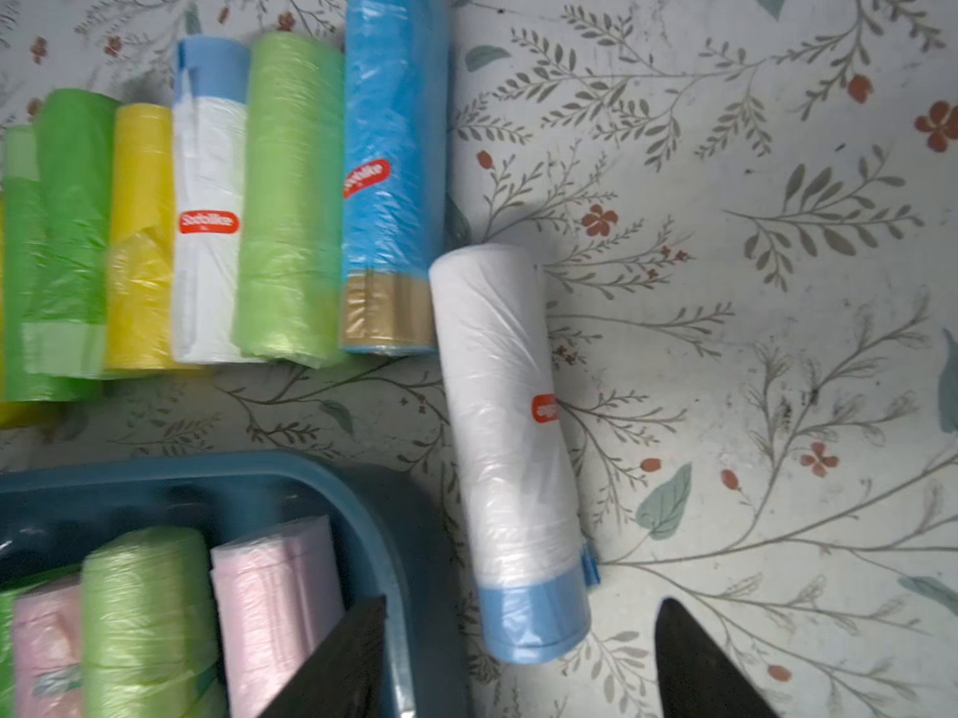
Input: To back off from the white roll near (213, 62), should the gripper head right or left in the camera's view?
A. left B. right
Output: B
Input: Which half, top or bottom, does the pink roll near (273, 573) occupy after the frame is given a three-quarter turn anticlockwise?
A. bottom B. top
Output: B
